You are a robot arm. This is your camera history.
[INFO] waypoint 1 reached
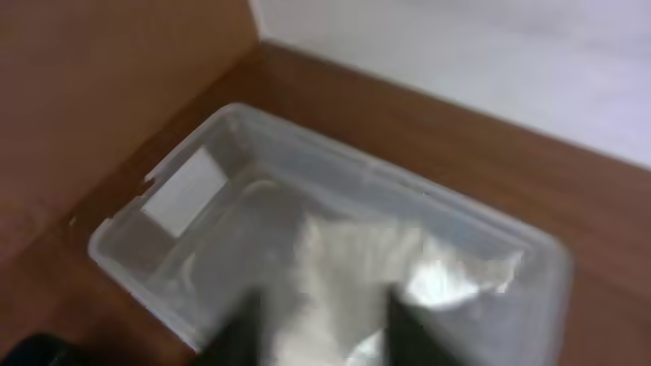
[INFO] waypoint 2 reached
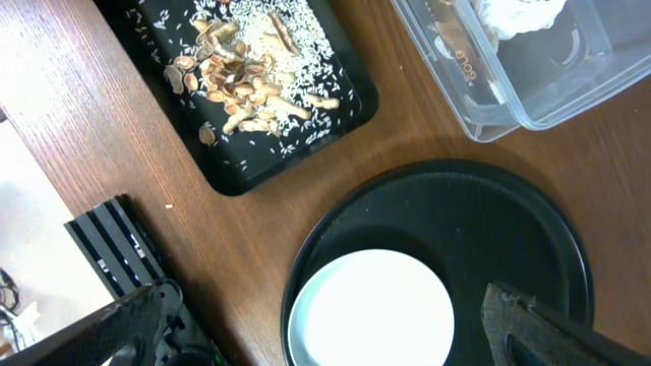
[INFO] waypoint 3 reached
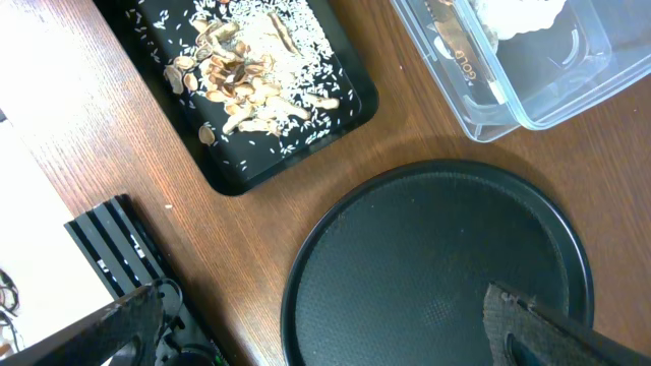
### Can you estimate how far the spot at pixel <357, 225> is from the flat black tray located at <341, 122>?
approx. 11.5 cm

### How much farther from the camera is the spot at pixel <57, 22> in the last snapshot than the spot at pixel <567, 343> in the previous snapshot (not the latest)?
26.4 cm

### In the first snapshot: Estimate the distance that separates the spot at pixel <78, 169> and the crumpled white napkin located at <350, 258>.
approx. 36.9 cm

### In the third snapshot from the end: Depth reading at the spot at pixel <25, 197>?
approx. 38.2 cm

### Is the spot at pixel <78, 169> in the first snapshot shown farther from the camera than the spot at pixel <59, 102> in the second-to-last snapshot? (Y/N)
Y

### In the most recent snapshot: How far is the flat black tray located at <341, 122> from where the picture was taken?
approx. 35.9 cm

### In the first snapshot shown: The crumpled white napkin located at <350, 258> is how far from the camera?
approx. 34.5 cm

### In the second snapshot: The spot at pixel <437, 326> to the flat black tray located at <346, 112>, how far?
approx. 26.5 cm

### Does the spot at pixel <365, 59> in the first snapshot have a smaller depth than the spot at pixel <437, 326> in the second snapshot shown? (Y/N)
N

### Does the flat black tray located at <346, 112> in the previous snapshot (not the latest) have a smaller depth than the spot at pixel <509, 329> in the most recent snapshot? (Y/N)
N

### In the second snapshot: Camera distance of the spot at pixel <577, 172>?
approx. 39.0 cm

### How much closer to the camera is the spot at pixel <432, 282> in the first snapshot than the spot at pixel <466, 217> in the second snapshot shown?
6.0 cm

